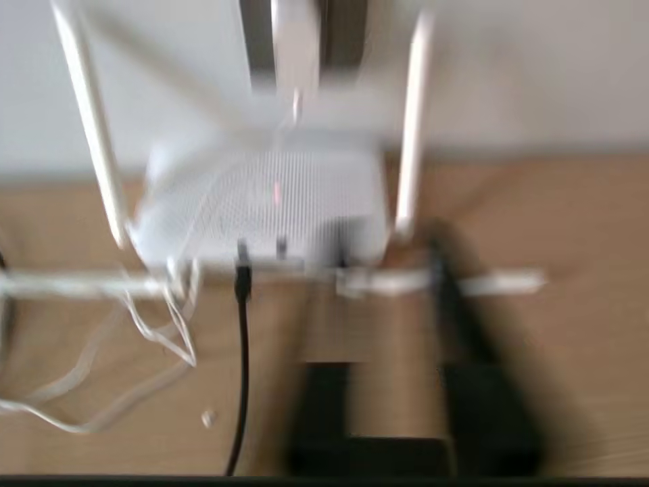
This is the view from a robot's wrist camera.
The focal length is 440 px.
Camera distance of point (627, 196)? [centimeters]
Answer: It's roughly 36.7 centimeters from the lens.
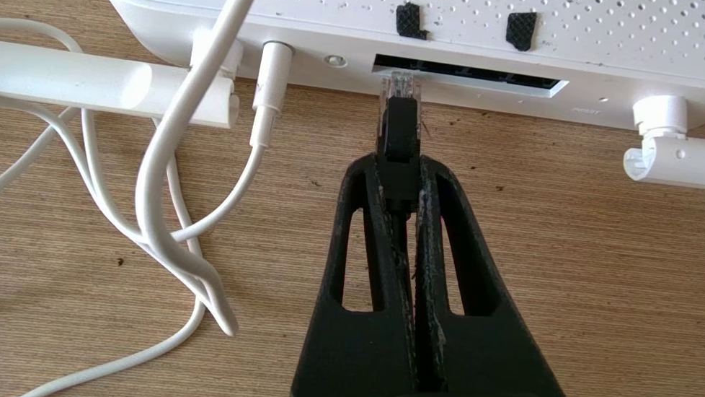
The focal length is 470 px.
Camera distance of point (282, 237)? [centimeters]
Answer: It's roughly 14.1 centimeters from the lens.
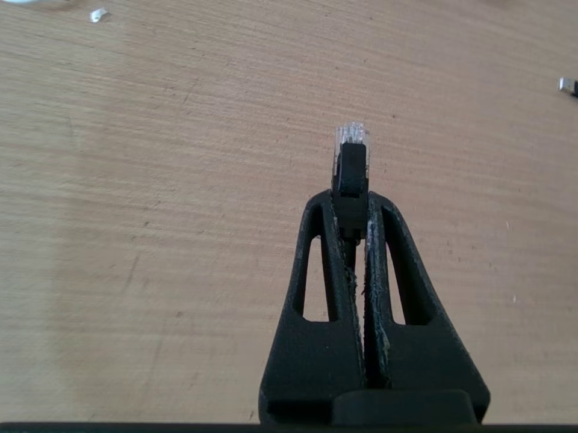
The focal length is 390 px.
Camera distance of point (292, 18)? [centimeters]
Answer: It's roughly 27.2 centimeters from the lens.
